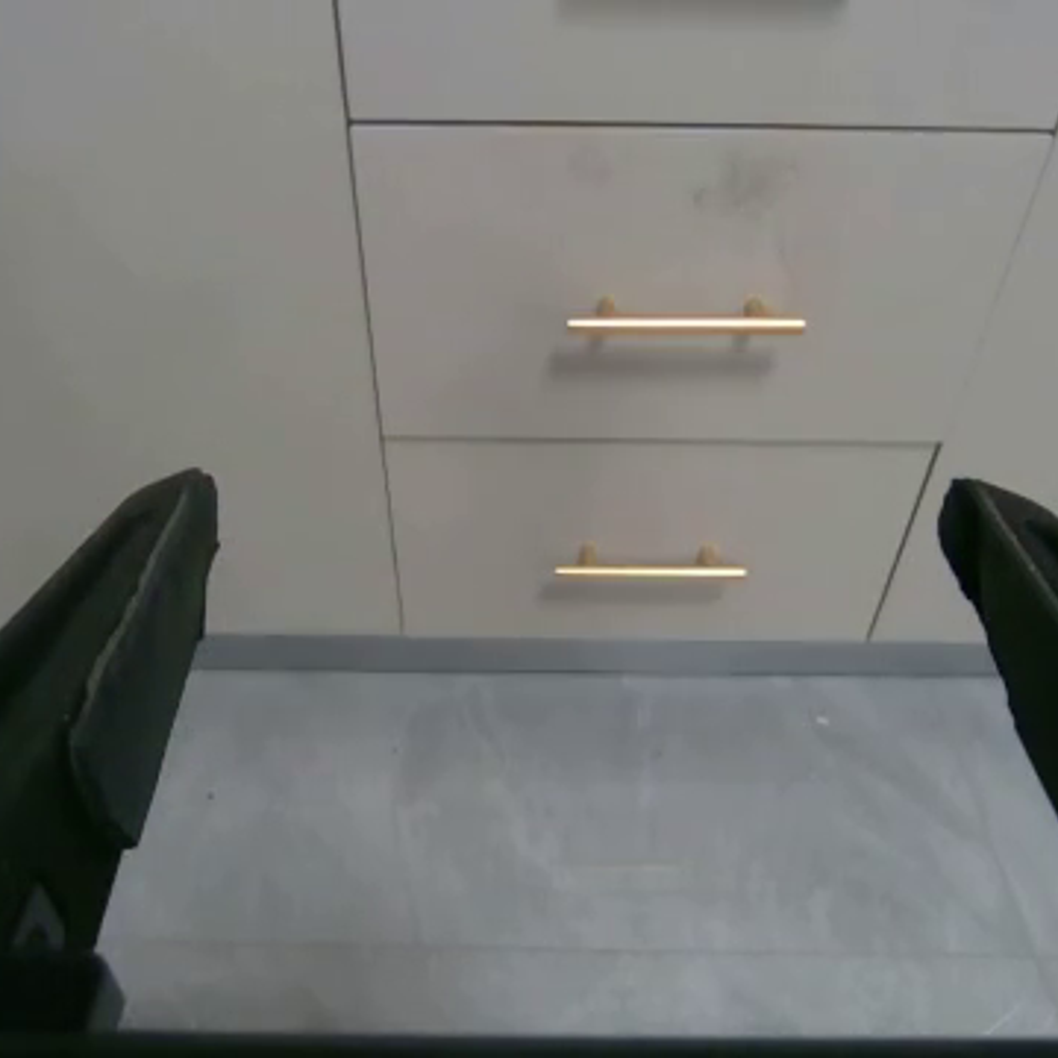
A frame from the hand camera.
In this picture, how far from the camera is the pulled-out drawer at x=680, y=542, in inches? approx. 32.1 in
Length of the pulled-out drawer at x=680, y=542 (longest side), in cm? approx. 42.6 cm
